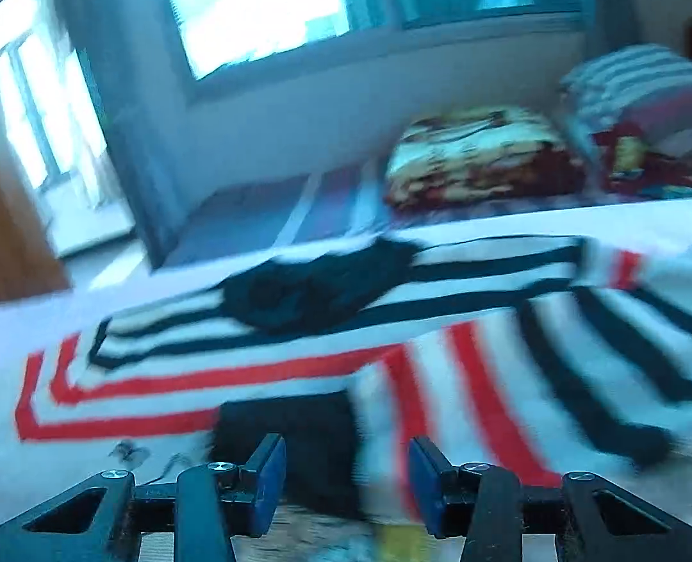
Seen from the camera, of the spot at 248,272 and the folded-over striped sleeve @ 572,367 the further one is the spot at 248,272.
The depth of the folded blanket @ 477,158 is 1070 mm.
From the lens, the spot at 275,72 is about 1636 mm away.
The estimated depth of the striped pillow @ 661,100 from the camera is 946 mm.
